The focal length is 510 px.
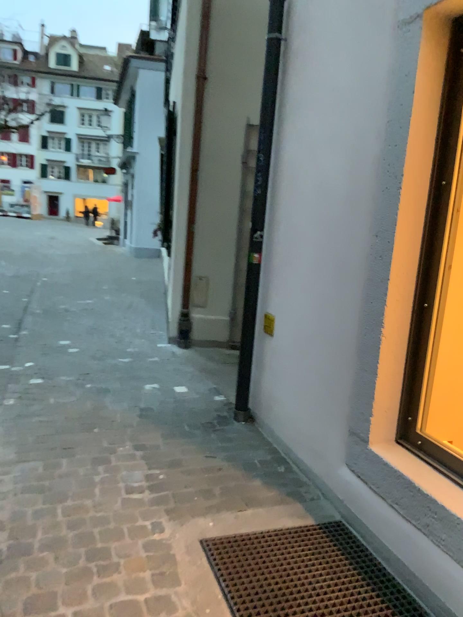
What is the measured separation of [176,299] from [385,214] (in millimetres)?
3121

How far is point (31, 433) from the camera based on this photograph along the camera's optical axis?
2.91m

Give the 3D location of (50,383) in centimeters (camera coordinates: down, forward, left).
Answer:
(60, 374, 132)

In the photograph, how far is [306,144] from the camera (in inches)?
108

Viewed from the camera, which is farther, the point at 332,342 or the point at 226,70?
the point at 226,70

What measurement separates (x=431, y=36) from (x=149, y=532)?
2234 mm

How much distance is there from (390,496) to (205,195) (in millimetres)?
3442

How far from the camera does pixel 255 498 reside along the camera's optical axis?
2.39m

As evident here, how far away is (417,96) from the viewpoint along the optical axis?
199cm

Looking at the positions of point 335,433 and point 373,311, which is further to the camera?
point 335,433

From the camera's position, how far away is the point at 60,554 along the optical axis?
189 centimetres

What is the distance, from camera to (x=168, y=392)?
3.69 meters

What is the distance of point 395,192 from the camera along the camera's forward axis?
2.02m

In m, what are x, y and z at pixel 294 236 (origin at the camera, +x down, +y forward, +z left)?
(-0.37, 2.87, -0.36)

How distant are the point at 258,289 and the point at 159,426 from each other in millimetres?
1036

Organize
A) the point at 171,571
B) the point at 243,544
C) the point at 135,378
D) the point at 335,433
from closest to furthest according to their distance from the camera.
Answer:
the point at 171,571
the point at 243,544
the point at 335,433
the point at 135,378

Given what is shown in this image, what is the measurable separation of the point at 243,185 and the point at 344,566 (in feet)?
11.8

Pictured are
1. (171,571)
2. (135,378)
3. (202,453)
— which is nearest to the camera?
(171,571)

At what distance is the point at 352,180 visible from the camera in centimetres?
232

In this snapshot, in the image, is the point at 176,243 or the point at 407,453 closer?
the point at 407,453

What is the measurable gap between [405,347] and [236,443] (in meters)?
1.25

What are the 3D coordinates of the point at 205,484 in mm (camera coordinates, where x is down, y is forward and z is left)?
(888, 2480, 124)

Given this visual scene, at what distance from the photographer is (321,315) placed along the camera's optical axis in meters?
2.55
